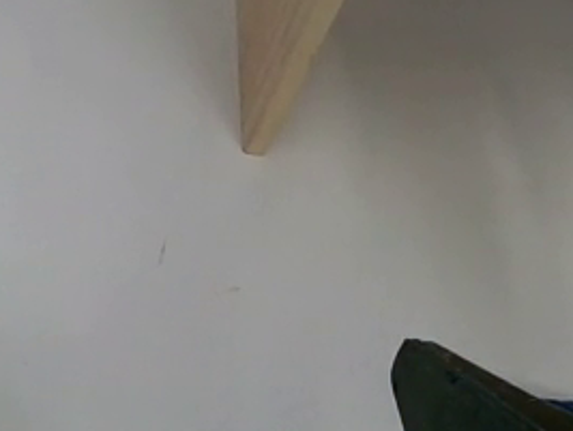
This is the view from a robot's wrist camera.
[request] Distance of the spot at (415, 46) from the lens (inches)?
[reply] around 25.7 inches
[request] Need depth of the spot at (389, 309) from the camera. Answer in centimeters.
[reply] around 50.9 centimeters
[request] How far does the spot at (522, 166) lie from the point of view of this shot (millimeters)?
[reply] around 617 millimeters
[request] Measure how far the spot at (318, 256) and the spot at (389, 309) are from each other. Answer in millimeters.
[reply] around 53 millimeters
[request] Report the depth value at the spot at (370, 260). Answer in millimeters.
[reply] around 525 millimeters
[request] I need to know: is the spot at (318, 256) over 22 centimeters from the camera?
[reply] yes
